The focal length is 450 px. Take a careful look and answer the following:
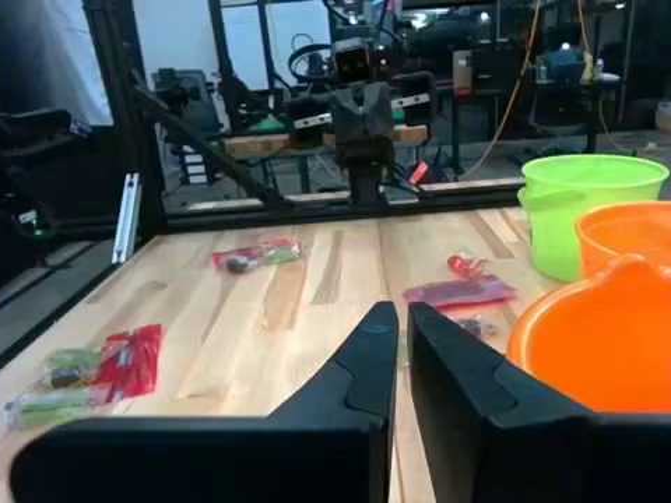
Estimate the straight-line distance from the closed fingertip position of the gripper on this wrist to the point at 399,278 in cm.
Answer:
43.3

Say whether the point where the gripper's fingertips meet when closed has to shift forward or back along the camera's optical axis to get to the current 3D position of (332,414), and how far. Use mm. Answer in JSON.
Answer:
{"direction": "back", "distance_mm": 50}

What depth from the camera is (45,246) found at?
2.673 ft

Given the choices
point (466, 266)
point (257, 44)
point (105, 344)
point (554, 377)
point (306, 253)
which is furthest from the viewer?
point (257, 44)

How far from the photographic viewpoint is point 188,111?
209.2 centimetres

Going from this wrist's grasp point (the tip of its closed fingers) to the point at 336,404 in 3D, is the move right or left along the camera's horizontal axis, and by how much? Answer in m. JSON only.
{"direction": "left", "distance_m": 0.018}

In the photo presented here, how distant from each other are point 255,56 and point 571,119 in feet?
10.018

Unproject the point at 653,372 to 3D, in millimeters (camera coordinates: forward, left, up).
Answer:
(216, -160, -61)

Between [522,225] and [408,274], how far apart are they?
8.95 inches

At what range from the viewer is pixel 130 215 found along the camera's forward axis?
2.384 ft

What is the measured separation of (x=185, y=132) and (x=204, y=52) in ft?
9.116

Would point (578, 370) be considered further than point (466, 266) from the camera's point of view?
No

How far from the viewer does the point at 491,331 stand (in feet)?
1.355

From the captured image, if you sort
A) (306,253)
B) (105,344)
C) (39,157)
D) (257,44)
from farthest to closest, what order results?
(257,44) → (39,157) → (306,253) → (105,344)

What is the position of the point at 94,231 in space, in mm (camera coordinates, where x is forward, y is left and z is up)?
(807, 413, 35)

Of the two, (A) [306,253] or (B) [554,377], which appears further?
(A) [306,253]

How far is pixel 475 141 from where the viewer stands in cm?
454.2

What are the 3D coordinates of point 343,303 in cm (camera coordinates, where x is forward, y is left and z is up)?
(49.7, -0.9, -5.7)

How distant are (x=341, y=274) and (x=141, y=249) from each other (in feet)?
1.179

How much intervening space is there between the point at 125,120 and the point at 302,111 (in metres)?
0.309

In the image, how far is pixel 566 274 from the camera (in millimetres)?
482

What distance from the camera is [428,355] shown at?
8.3 centimetres

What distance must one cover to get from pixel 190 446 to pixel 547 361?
0.189m

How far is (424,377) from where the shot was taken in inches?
3.38

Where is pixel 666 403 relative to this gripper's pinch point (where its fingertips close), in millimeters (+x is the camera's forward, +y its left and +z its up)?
(109, -150, -59)

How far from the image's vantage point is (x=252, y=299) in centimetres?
52.9

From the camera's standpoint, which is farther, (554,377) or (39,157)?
(39,157)
